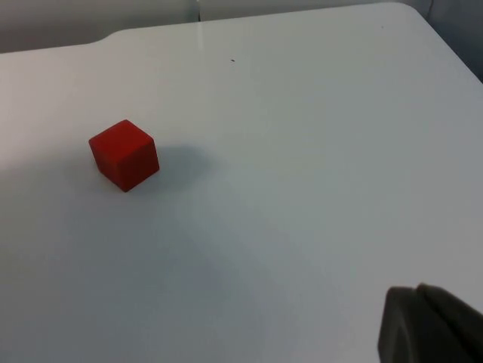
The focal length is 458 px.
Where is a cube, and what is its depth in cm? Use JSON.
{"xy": [125, 155], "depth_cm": 47.6}
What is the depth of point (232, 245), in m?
0.46
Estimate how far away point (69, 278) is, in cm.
43.9
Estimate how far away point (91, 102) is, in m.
0.61
